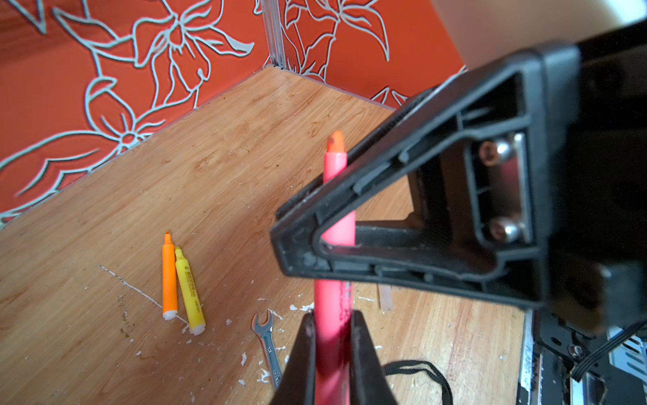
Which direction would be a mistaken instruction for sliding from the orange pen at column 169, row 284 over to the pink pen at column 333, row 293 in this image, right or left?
Left.
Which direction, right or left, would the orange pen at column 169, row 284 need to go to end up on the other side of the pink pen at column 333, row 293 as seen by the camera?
Right.
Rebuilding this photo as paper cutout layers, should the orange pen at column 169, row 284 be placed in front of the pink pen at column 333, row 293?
No.
